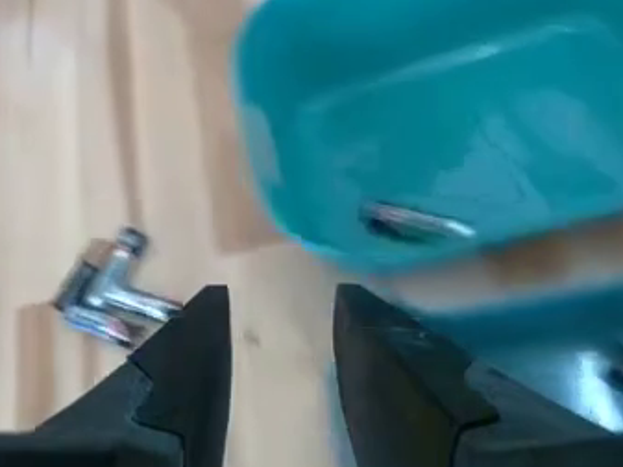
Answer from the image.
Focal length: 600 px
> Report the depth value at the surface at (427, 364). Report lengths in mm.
Around 77 mm
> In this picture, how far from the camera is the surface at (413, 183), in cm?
Around 32.4 cm
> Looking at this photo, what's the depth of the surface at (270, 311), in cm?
Around 31.5 cm
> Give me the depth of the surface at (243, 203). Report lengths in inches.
Around 13.5 in
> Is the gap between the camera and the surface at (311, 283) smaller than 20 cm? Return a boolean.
False
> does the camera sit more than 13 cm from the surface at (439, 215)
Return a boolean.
True
